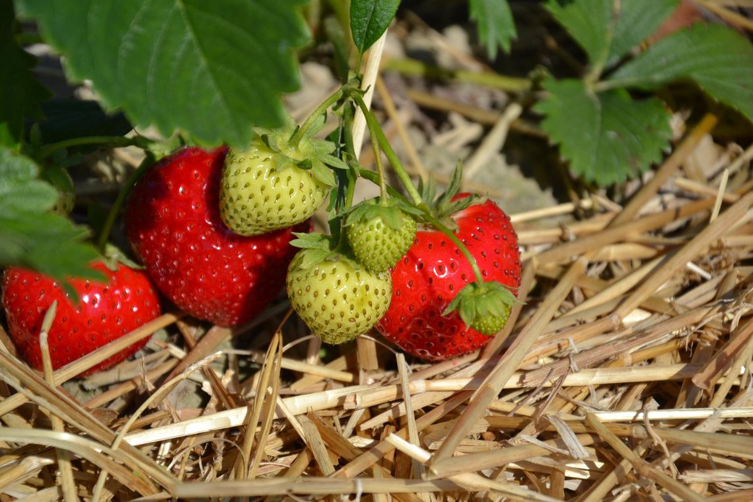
Between the green leaf at [604, 130] and the red strawberry at [203, 241], the more distant from the lens is the green leaf.
The camera is separated from the small green strawberry at [275, 181] by 0.21 m.
The estimated depth of the strawberry stem at [410, 186] from the camera is 0.22 m.
The distance between the lens and the dry grass blade at [509, 363] is 0.23 m.
